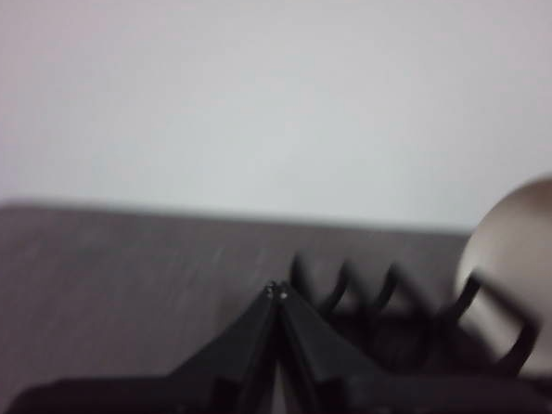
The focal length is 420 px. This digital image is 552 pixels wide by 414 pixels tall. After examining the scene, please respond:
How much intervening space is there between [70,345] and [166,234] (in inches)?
11.52

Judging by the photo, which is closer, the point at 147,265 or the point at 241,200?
the point at 147,265

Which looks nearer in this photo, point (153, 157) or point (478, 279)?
point (478, 279)

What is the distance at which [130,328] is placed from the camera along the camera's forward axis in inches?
16.59

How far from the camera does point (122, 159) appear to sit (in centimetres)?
73.7

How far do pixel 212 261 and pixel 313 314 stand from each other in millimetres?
495

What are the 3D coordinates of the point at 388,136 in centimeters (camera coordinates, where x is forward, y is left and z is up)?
(77.0, -20.5, 12.8)

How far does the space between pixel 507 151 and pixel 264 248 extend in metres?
0.508

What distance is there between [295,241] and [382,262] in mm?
143

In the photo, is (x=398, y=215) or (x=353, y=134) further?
(x=398, y=215)

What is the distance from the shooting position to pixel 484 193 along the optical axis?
83.3 centimetres

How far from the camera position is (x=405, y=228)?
82.7 centimetres

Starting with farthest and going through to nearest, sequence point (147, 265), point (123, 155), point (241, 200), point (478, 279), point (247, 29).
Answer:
point (241, 200) → point (123, 155) → point (247, 29) → point (147, 265) → point (478, 279)

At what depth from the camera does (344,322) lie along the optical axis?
1.422ft

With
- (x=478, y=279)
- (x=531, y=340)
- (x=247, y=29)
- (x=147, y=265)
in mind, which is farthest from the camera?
(x=247, y=29)

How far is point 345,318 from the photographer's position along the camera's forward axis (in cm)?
44.0

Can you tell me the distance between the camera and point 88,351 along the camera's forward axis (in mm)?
380

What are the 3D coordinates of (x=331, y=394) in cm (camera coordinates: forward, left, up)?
(6.2, -0.8, -2.8)

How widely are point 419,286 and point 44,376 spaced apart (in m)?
0.456

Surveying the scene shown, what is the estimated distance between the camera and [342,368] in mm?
81

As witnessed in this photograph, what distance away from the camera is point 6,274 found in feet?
1.625

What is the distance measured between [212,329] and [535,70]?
2.329 feet

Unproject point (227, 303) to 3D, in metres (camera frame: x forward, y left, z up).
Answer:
(0.485, 0.056, -0.111)
